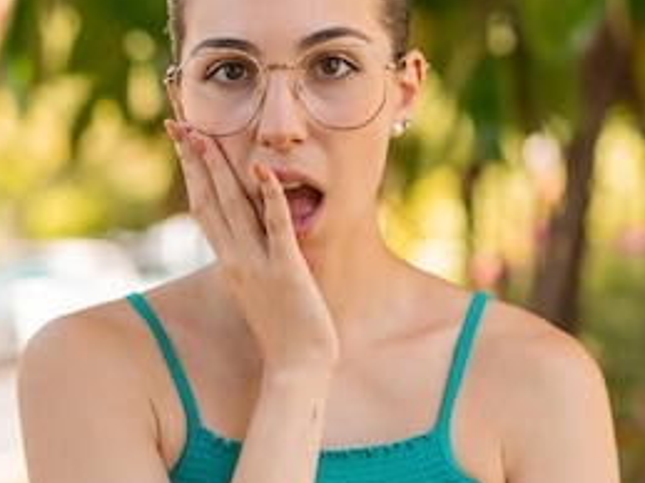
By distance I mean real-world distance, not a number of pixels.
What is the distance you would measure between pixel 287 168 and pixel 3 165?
3912 cm

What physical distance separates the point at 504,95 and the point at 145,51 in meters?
1.18

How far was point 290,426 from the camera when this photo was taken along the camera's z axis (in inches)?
67.8

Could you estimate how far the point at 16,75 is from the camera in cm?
382

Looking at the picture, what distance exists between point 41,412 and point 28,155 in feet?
120

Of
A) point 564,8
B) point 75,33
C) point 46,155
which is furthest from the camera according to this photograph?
point 46,155

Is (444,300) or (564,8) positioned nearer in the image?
(444,300)

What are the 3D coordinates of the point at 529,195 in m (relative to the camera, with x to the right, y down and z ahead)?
(0.55, -0.12, 5.36)

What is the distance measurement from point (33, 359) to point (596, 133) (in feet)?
9.29

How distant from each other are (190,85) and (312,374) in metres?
0.29

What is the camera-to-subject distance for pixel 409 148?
5419mm

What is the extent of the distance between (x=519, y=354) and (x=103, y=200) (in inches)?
1716

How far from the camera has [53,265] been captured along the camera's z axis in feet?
98.5

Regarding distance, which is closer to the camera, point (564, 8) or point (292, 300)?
point (292, 300)

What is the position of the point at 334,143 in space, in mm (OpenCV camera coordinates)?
(11, -89, 1818)

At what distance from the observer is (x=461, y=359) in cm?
189

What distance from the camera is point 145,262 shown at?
34.7 m

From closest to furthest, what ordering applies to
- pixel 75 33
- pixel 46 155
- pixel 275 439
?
pixel 275 439 < pixel 75 33 < pixel 46 155

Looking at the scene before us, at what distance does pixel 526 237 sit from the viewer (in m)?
6.94

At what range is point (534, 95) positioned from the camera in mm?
4612

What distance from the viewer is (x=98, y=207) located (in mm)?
45717

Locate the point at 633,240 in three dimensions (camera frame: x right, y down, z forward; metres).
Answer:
(1.41, 0.00, 9.11)

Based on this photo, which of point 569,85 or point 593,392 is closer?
point 593,392
